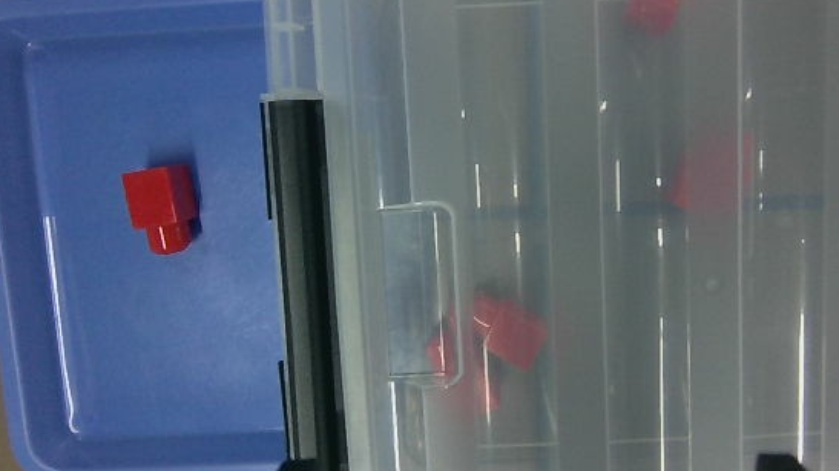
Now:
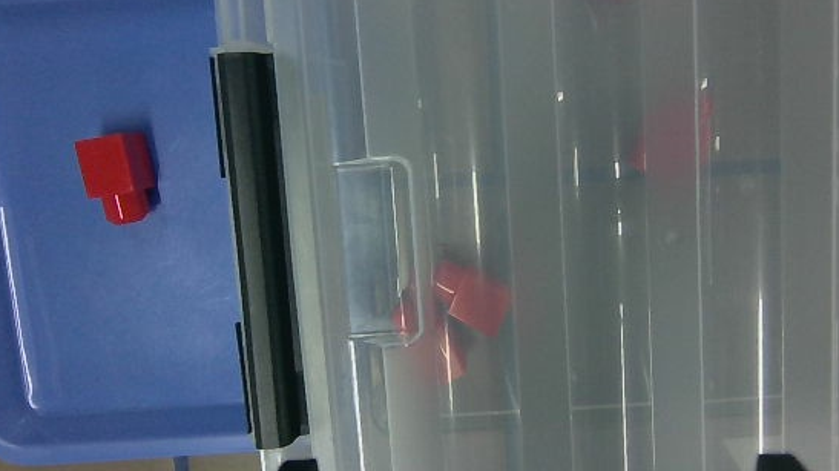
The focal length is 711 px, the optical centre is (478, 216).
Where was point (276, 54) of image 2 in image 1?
[326, 101]
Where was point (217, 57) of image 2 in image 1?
[267, 104]
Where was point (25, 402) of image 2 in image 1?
[65, 426]
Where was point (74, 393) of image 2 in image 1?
[113, 418]
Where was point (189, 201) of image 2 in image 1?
[230, 232]
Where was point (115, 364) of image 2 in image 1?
[154, 390]
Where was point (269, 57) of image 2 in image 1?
[318, 104]
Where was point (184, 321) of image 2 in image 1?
[222, 349]
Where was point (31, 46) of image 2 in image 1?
[81, 79]
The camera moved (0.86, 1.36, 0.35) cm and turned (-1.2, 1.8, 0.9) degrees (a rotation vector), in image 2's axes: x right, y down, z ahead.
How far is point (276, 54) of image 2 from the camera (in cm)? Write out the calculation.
Match in image 1: (326, 101)
Lens distortion: small
With the camera's turn undone = (326, 101) rotated by (1.2, -1.8, -0.9) degrees = (300, 87)
Parallax in y = 87 - 54 = 33 px
Pixels from centre = 87 - 216 = -129 px
Depth = (focal length * move down - pixels from centre * move ahead) / parallax = (711 * 1.36 - (-129) * 0.35) / 33 = (966.96 - (-45.15)) / 33 = 1012.11 / 33 = 30.7 cm
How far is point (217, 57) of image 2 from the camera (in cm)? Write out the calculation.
Match in image 1: (267, 104)
Lens distortion: small
With the camera's turn undone = (267, 104) rotated by (1.2, -1.8, -0.9) degrees = (240, 91)
Parallax in y = 91 - 57 = 34 px
Pixels from centre = 91 - 216 = -125 px
Depth = (focal length * move down - pixels from centre * move ahead) / parallax = (711 * 1.36 - (-125) * 0.35) / 34 = (966.96 - (-43.75)) / 34 = 1010.71 / 34 = 29.7 cm
